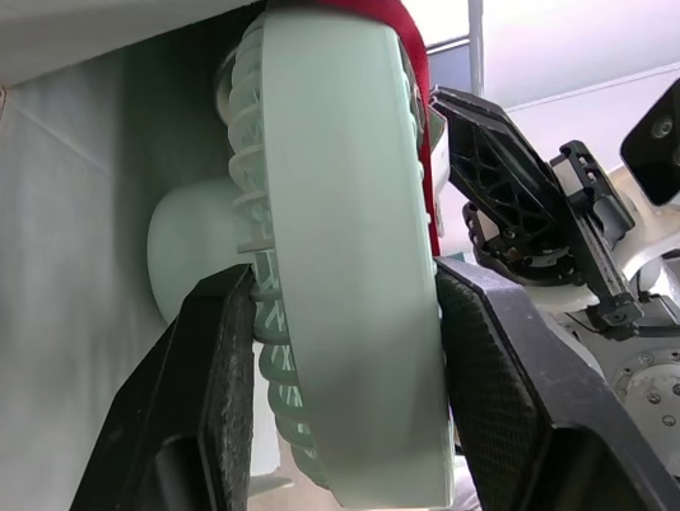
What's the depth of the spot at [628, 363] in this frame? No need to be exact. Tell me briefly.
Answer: From the lens, the spot at [628, 363] is about 26 cm away.
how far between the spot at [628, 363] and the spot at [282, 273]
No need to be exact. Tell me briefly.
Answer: The estimated distance from the spot at [282, 273] to the spot at [628, 363] is 24 cm.
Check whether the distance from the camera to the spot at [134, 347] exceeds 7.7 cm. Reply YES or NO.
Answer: YES
